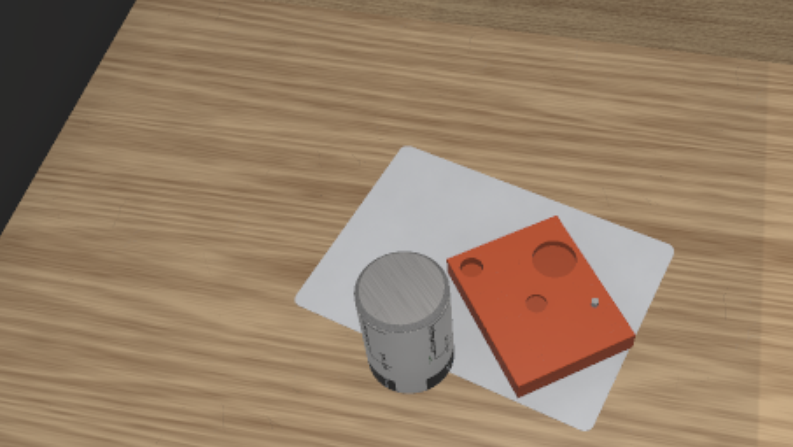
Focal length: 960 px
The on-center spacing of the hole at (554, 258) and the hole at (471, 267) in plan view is 7.4 cm.
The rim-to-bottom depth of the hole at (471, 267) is 1.0 cm.
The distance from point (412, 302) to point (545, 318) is 14.3 cm.
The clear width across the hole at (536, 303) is 1.9 cm.
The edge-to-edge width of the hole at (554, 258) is 4.0 cm.
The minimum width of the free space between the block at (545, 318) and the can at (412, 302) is 2.7 cm.
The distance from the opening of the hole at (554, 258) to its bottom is 0.8 cm.
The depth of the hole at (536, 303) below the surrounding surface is 0.3 cm.
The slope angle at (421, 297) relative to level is 0°.
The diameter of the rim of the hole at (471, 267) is 2.1 cm.
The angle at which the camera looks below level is 53°.
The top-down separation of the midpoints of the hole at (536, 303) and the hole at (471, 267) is 6.8 cm.
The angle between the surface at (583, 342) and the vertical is 90°.
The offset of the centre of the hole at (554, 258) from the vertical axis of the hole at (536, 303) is 5.0 cm.
